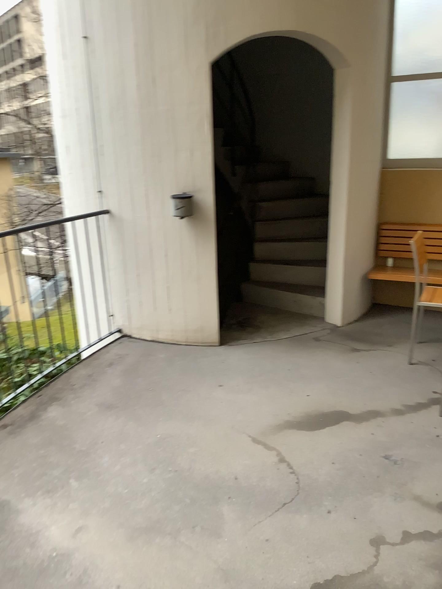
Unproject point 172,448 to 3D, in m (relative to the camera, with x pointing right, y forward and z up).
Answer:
(-0.24, 2.44, -0.80)

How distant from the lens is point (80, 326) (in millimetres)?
4004

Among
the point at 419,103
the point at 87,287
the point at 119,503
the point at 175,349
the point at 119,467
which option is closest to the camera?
the point at 119,503

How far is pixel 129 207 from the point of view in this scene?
360 cm

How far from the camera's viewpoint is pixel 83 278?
3.98 metres

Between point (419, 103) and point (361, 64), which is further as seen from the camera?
point (419, 103)

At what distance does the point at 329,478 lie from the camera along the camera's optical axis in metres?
2.19

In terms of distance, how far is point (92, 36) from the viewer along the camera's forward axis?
3.39m

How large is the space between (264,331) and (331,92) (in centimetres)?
192

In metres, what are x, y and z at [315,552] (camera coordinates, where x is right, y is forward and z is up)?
(0.35, 1.79, -0.97)

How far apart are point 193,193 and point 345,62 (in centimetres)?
153

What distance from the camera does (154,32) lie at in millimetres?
3211

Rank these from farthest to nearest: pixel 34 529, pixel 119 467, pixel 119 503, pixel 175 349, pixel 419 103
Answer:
pixel 419 103
pixel 175 349
pixel 119 467
pixel 119 503
pixel 34 529

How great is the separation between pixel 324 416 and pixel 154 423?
3.09ft

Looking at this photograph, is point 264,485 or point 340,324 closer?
point 264,485

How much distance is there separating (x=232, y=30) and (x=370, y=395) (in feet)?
8.17

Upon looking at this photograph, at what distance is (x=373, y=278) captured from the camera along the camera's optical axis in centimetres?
441

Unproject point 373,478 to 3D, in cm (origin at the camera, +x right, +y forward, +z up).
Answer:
(68, 218, -85)

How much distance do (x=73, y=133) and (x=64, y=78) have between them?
1.29ft

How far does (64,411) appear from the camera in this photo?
9.22 feet

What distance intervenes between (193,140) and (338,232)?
1.44m

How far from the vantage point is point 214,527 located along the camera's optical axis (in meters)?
1.91

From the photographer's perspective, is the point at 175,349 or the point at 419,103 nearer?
the point at 175,349
